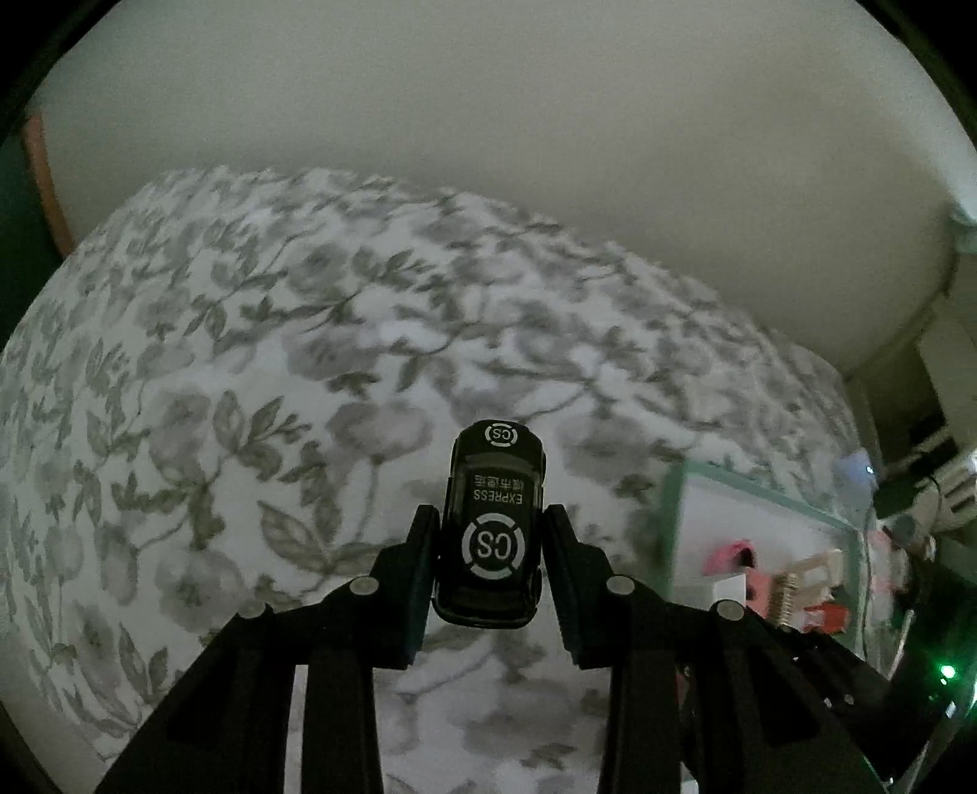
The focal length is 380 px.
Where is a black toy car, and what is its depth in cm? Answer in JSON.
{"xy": [492, 526], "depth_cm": 10.5}
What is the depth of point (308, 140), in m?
0.37
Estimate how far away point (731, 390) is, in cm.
32.4
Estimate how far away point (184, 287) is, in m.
0.26
